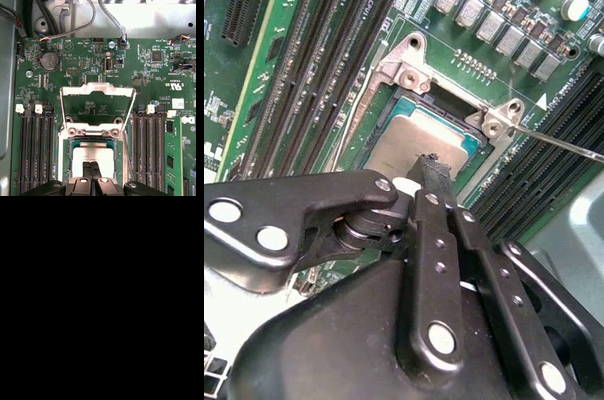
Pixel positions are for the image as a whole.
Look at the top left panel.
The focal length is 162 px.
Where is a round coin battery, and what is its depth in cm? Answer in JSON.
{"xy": [49, 60], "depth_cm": 18.2}
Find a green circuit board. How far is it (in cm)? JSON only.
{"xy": [83, 61], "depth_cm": 18.6}
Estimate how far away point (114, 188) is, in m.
0.09
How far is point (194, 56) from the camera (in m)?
0.18
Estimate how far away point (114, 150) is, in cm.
17.3
